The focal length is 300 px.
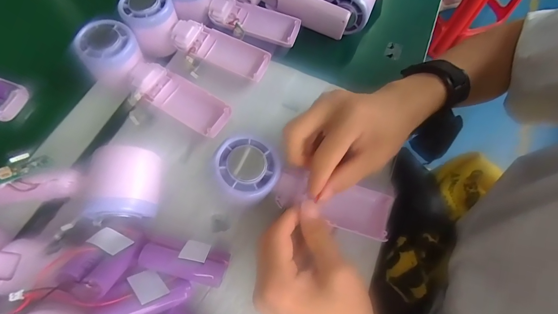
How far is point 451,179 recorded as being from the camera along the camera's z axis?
1.218ft

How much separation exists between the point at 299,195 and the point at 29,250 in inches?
8.54

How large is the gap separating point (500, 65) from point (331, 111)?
236 millimetres

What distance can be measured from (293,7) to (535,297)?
0.358 m

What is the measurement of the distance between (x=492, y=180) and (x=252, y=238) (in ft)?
0.983

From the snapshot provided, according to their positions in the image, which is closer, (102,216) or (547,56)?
(102,216)

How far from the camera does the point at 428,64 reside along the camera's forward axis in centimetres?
29.7

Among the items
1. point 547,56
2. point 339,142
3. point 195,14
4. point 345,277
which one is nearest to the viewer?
point 345,277

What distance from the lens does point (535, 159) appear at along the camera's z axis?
277 millimetres

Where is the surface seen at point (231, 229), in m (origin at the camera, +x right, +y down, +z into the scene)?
(-0.045, 0.068, 0.285)

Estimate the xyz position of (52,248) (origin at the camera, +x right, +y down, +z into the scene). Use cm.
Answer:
(-17.5, 7.1, 23.6)

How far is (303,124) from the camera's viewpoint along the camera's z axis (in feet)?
0.763

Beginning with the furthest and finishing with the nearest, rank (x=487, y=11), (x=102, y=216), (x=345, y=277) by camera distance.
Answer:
1. (x=487, y=11)
2. (x=102, y=216)
3. (x=345, y=277)

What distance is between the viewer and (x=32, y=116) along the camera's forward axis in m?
0.728

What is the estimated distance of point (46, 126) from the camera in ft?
2.446

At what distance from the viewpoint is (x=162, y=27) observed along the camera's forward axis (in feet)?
1.080

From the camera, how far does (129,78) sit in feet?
1.008

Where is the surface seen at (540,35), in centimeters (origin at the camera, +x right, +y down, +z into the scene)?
(25.3, -11.8, 29.5)

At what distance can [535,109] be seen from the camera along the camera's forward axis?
1.050ft

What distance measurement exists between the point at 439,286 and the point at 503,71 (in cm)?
24.7

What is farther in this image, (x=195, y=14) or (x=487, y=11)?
(x=487, y=11)

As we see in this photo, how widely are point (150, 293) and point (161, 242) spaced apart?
4.9 centimetres

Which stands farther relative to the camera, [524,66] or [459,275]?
[524,66]
